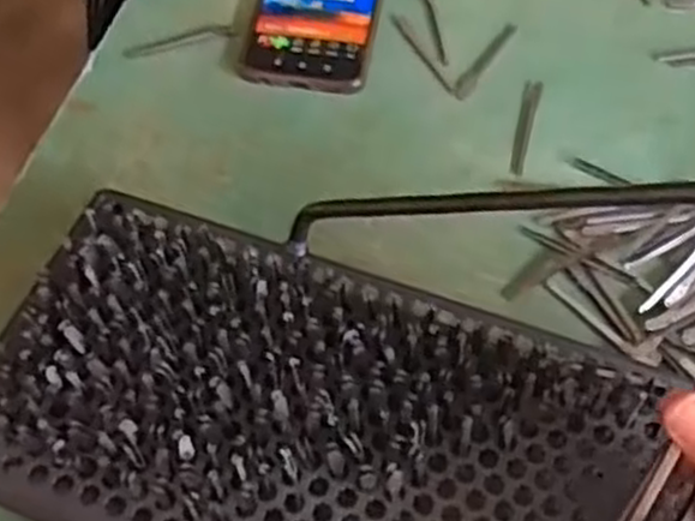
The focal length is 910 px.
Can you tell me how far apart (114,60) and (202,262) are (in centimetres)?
20.9

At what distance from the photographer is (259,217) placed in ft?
1.649

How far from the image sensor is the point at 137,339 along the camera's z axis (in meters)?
0.383

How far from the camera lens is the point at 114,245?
15.90 inches

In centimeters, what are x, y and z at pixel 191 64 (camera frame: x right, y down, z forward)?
(-9.4, -11.8, 54.7)

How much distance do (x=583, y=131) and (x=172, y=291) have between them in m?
0.263

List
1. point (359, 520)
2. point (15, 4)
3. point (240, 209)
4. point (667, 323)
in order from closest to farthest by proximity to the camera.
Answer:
point (359, 520) → point (667, 323) → point (240, 209) → point (15, 4)

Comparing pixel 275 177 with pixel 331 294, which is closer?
pixel 331 294

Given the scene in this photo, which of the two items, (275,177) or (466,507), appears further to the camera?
(275,177)

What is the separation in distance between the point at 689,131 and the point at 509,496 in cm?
26.7

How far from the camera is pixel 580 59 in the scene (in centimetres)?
54.9

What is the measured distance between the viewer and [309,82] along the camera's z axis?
1.765 feet

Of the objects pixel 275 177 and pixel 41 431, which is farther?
pixel 275 177

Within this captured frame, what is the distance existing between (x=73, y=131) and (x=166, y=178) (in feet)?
0.208

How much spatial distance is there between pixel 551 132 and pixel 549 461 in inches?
8.65

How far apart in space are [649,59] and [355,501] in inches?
13.22

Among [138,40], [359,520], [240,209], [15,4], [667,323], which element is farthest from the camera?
[15,4]

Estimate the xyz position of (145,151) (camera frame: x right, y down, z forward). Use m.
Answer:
(-0.116, -0.062, 0.522)

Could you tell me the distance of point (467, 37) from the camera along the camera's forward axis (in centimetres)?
55.7

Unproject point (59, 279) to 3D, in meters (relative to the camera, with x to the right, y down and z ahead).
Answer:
(-0.123, 0.008, 0.393)

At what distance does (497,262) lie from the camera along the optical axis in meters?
0.483

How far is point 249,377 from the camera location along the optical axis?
37.4 centimetres

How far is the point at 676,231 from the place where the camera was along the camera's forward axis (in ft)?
1.599
